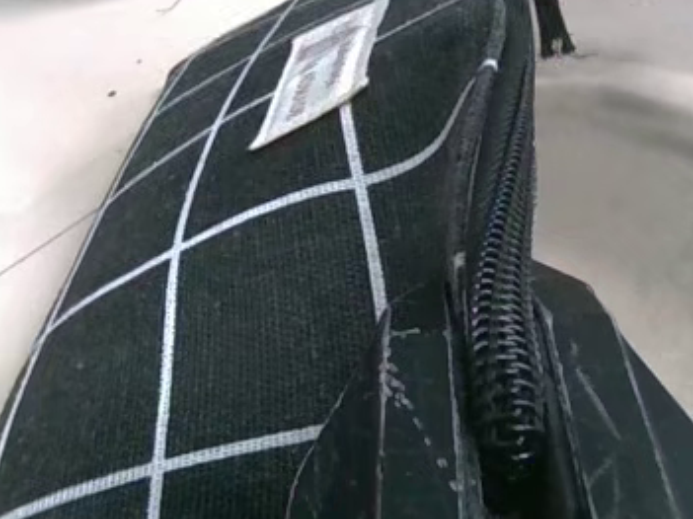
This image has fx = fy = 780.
straight-line distance the surface at (261, 494) to the small white label near (314, 74): 101mm
estimated depth of the small white label near (314, 74): 172mm
farther target (the surface at (259, 401), the surface at (622, 275)): the surface at (622, 275)
distance from camera to the surface at (405, 125): 133mm
closer: the surface at (42, 375) or the surface at (518, 352): the surface at (518, 352)
distance camera to the surface at (261, 494): 99mm
the surface at (301, 492) depth estimate: 65mm
